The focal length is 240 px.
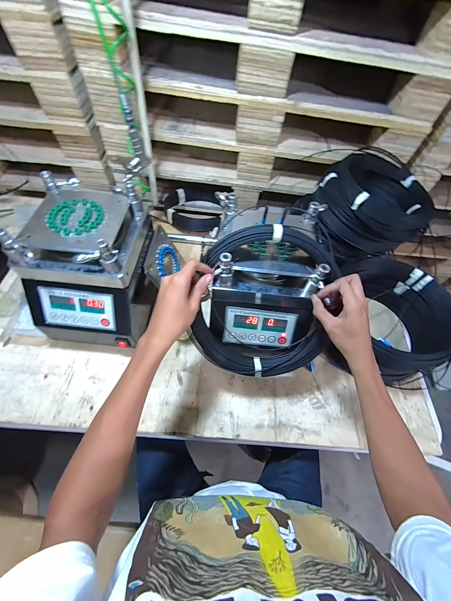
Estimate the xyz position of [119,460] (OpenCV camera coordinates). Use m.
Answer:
(-0.142, 0.217, 0.318)

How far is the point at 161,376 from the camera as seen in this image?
608 millimetres

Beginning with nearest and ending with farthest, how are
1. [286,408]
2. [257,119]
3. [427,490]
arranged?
[427,490] < [286,408] < [257,119]

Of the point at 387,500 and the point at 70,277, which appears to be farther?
the point at 70,277

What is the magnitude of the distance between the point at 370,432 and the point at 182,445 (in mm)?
502

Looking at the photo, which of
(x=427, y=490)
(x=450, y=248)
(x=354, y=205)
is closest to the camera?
(x=427, y=490)

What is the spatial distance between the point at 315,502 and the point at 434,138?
1145 mm

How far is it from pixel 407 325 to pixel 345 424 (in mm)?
377

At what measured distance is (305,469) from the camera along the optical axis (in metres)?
0.604

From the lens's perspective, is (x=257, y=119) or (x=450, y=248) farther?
(x=450, y=248)

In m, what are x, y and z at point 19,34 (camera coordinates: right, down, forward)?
(-0.544, -0.700, 0.703)

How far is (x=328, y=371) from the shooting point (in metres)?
0.652

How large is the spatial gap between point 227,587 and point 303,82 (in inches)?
47.43

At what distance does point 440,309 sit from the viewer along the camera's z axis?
0.617 metres

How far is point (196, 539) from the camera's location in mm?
257

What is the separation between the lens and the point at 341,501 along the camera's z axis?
1.115 meters

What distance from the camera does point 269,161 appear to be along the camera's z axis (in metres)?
0.880

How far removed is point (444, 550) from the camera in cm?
24.7

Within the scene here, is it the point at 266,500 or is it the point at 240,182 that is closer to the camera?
the point at 266,500

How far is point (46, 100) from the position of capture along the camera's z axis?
812 mm

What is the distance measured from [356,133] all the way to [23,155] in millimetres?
1222

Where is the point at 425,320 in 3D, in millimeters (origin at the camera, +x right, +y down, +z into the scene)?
(555, 60, 664)

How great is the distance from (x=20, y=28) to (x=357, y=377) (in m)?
1.167
